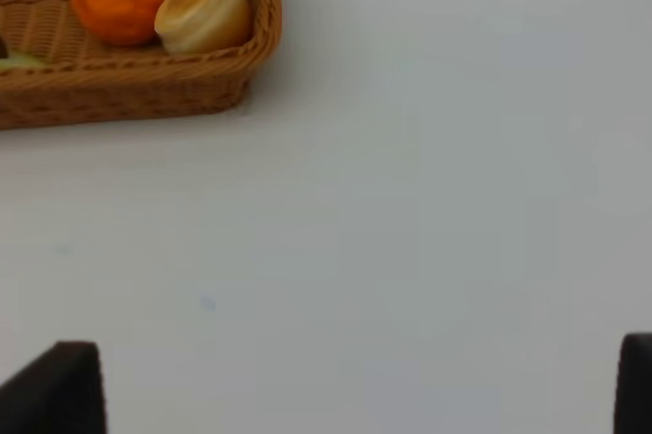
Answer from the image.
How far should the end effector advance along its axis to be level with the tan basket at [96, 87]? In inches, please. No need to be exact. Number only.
15
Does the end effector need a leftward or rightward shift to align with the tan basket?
left
